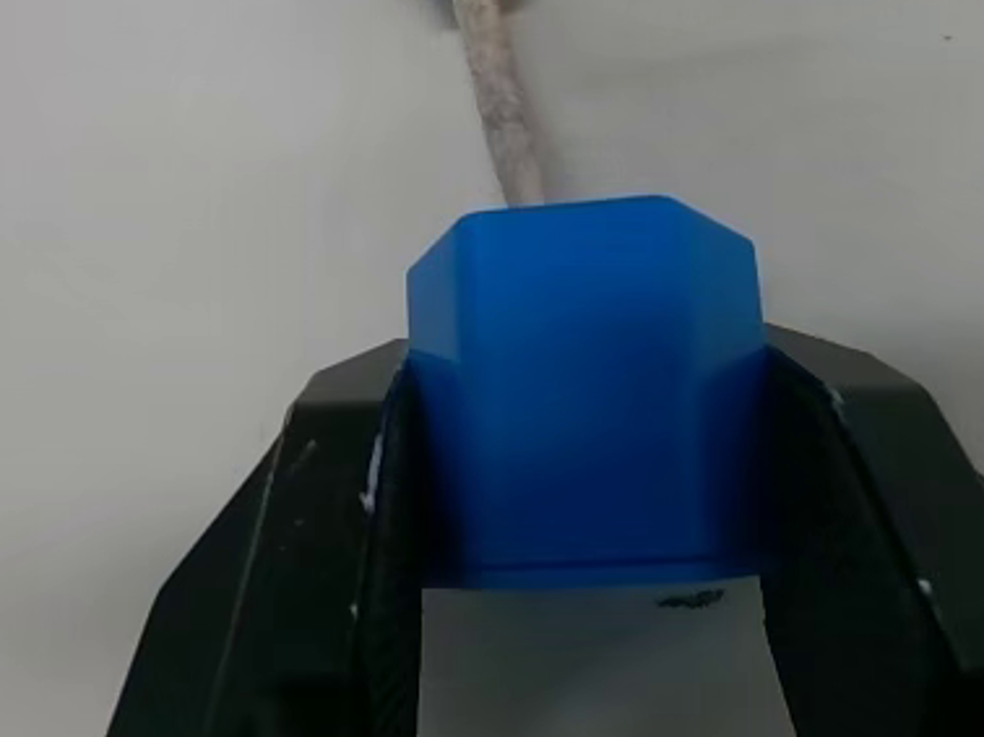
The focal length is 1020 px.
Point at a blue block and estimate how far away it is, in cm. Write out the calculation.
Location: (589, 334)
Endpoints: (581, 203), (592, 583)
Apparent span = √((592 − 581)² + (583 − 203)²) = 380 px
Physical span ≈ 2.8 cm
Depth = focal length × physical span / apparent span = 1020 × 2.8 / 380 = 7.5 cm
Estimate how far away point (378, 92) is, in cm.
11.6
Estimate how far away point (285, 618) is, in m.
0.061
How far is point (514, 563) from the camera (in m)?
0.074
